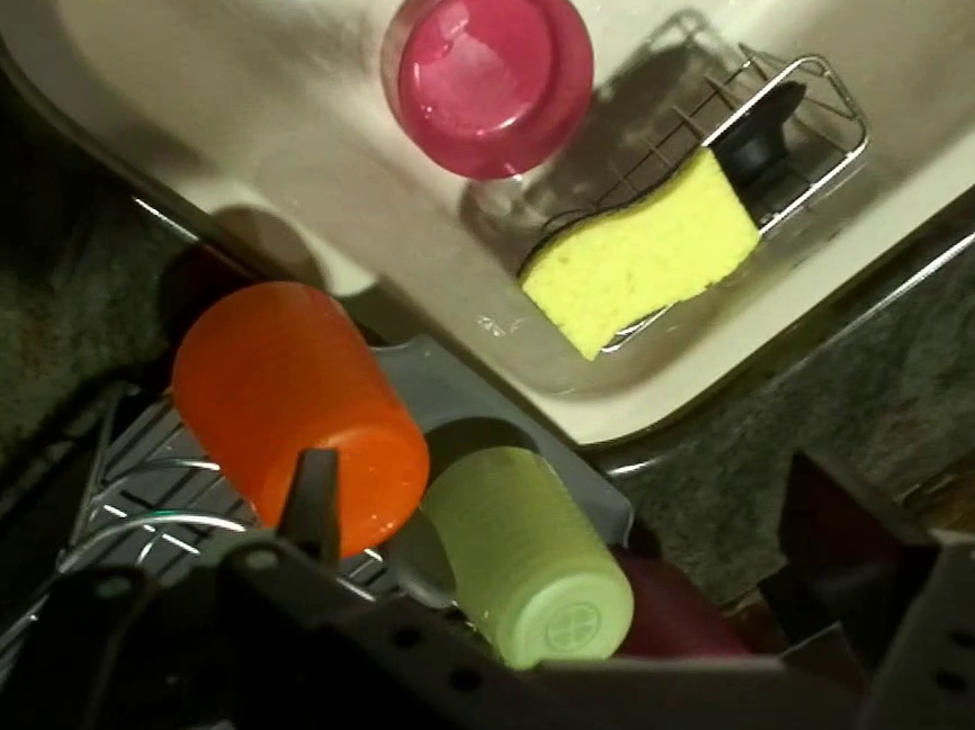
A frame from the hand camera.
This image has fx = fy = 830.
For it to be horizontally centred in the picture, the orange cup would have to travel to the right.
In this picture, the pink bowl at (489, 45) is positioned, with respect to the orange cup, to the right.
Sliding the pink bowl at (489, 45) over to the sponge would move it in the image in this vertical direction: down.
